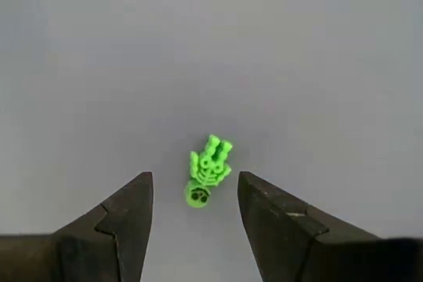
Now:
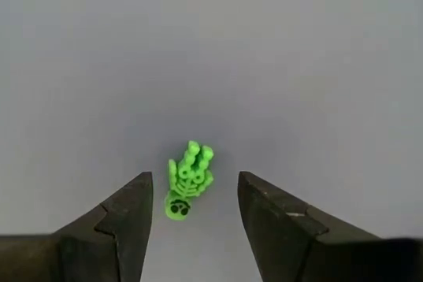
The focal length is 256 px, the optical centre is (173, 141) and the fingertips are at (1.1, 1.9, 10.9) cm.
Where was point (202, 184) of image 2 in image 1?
[221, 174]
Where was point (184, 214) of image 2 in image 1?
[204, 202]
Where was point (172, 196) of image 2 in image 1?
[193, 184]
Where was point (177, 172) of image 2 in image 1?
[199, 161]
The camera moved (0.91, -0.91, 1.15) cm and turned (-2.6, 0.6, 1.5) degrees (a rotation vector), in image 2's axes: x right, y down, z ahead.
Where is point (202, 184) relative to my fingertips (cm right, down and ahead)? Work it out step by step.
In image 1: (221, 174)
Lens distortion: small
Without the rotation = (221, 174) rotated by (2.6, -0.6, -1.5) degrees = (219, 161)
Shift in y = 161 - 184 = -23 px
Pixels from centre = 161 - 141 = 20 px
Depth = (focal length * move down - pixels from centre * move ahead) / shift = (256 * (-0.91) - 20 * 1.15) / (-23) = (-232.96 - 23) / (-23) = -255.96 / (-23) = 11.1 cm
Right of the camera = (x - centre x) * depth / focal length = (202 - 173) * 11.1 / 256 = 1.3 cm
Down from the camera = (y - centre y) * depth / focal length = (184 - 141) * 11.1 / 256 = 1.9 cm
From the fingertips = (right, down, depth) - fingertips = (1.3, 1.9, 11.1) - (1.1, 1.9, 10.9) = (0.2, 0.0, 0.2) cm
Between the fingers? yes
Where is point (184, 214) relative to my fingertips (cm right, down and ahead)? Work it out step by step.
In image 1: (204, 202)
Lens distortion: small
Without the rotation = (204, 202) rotated by (2.6, -0.6, -1.5) degrees = (202, 189)
Shift in y = 189 - 214 = -25 px
Pixels from centre = 189 - 141 = 48 px
Depth = (focal length * move down - pixels from centre * move ahead) / shift = (256 * (-0.91) - 48 * 1.15) / (-25) = (-232.96 - 55.2) / (-25) = -288.16 / (-25) = 11.5 cm
Right of the camera = (x - centre x) * depth / focal length = (184 - 173) * 11.5 / 256 = 0.5 cm
Down from the camera = (y - centre y) * depth / focal length = (214 - 141) * 11.5 / 256 = 3.3 cm
From the fingertips = (right, down, depth) - fingertips = (0.5, 3.3, 11.5) - (1.1, 1.9, 10.9) = (-0.6, 1.4, 0.6) cm
Between the fingers? maybe
